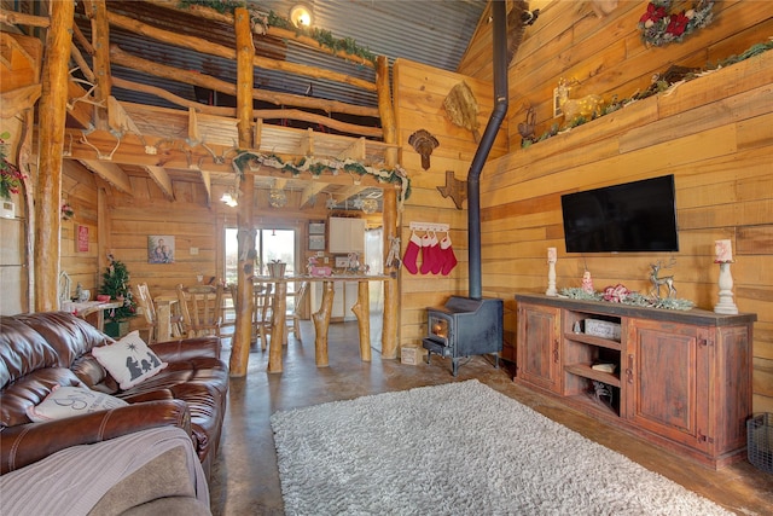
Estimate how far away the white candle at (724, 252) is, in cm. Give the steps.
Edge pixels: (723, 239), (723, 263)
Physical span ≈ 16.1 cm
Span in the image = 263 − 239 = 24 px
Focal length ≈ 350 px
Depth = focal length × physical span / span in the image = 350 × 16.1 / 24 = 234.8 cm
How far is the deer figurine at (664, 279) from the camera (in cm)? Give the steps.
Edge pixels: (659, 260), (659, 297)
Physical span ≈ 29.6 cm
Span in the image = 297 − 260 = 37 px
Depth = focal length × physical span / span in the image = 350 × 29.6 / 37 = 280.0 cm
